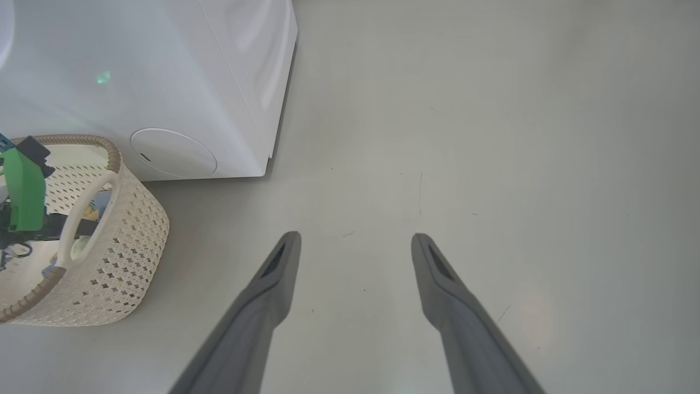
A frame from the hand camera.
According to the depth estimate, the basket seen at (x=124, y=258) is 30 centimeters from the camera.
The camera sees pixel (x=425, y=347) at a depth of 29 centimeters.
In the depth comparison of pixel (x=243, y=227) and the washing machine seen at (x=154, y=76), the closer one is the washing machine seen at (x=154, y=76).
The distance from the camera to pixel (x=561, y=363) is 27 centimeters.
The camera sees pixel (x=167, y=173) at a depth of 39 centimeters.
